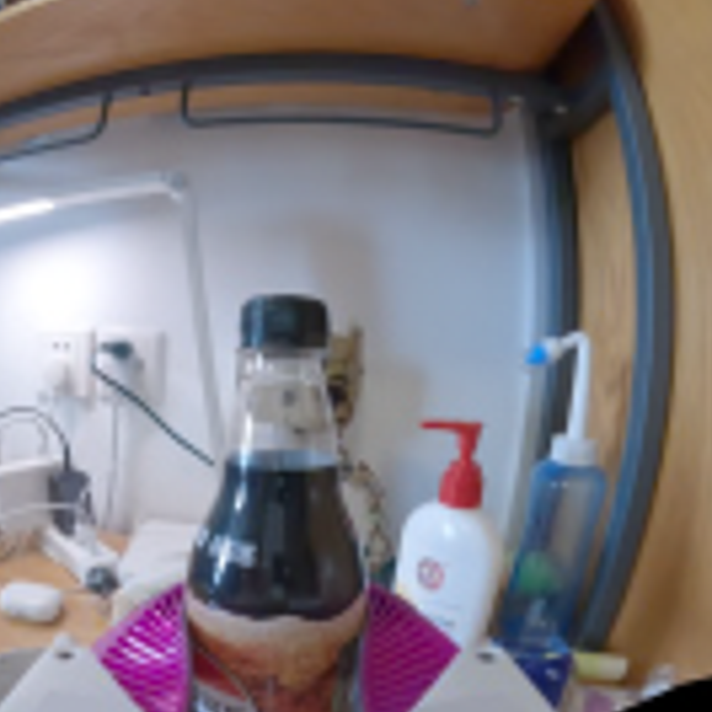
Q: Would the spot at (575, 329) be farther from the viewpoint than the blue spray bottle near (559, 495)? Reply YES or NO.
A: YES
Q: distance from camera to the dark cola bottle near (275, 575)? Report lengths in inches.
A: 3.7 inches
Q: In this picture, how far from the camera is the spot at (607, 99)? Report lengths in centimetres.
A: 32.4 centimetres
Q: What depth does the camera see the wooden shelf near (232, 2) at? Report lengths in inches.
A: 11.4 inches
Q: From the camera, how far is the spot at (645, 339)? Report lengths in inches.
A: 12.4 inches
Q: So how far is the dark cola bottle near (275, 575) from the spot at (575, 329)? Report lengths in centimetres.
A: 48.8 centimetres
